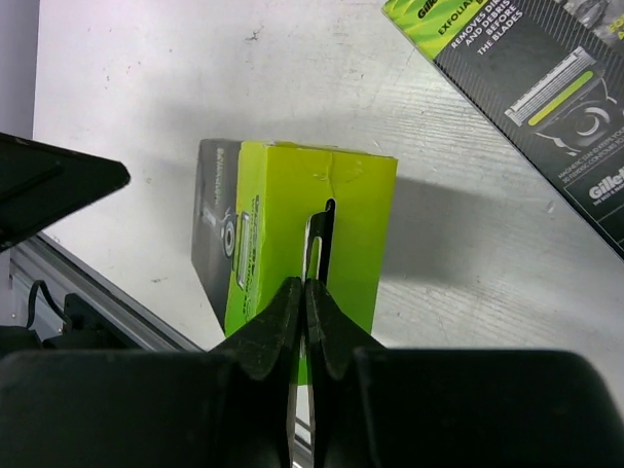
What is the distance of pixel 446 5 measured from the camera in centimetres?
18.8

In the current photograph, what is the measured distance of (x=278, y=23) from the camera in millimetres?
310

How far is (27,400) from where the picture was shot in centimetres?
3.1

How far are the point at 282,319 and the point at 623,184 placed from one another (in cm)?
14.7

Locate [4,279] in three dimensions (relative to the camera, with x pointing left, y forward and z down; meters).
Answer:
(0.501, 0.644, 0.074)

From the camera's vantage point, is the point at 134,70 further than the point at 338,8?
Yes

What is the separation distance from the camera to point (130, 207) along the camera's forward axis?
0.444 metres

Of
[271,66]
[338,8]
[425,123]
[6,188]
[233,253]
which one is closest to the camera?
[233,253]

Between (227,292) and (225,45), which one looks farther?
(225,45)

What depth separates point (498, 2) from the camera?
17.6 centimetres

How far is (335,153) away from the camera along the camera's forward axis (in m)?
0.145

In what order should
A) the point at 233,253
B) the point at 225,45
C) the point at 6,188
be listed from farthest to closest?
the point at 225,45 > the point at 6,188 > the point at 233,253

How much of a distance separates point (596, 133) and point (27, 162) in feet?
0.889

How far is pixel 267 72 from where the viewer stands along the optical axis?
1.049 ft

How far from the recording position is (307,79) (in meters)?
0.299

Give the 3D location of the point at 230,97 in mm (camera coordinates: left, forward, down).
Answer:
(70, 344, -118)

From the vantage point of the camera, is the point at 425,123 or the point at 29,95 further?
the point at 29,95

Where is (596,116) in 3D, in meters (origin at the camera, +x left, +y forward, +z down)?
(-0.113, 0.161, -0.047)

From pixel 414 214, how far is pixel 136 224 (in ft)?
1.033

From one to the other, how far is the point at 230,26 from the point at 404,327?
11.02 inches

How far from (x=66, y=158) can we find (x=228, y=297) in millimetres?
128

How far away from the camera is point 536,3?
168 millimetres

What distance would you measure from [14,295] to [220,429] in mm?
785
